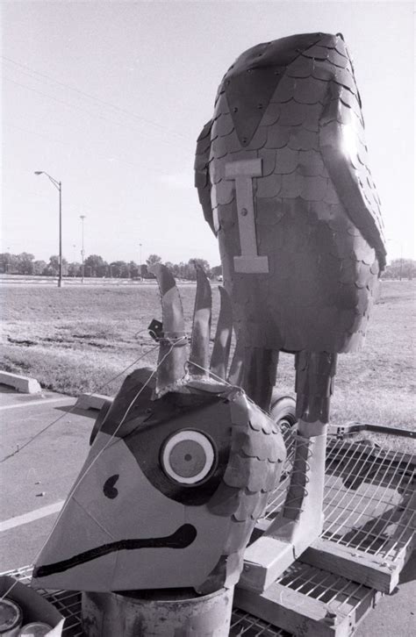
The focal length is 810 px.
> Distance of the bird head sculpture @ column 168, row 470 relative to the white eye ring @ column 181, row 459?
0.055 m
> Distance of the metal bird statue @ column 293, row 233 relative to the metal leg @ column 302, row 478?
1.083 m
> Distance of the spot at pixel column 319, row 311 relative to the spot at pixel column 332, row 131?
0.732 m
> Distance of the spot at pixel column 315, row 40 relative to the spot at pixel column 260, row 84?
0.313 m
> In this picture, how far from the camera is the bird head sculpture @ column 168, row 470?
2.569 m
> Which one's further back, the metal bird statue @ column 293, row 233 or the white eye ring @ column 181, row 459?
the metal bird statue
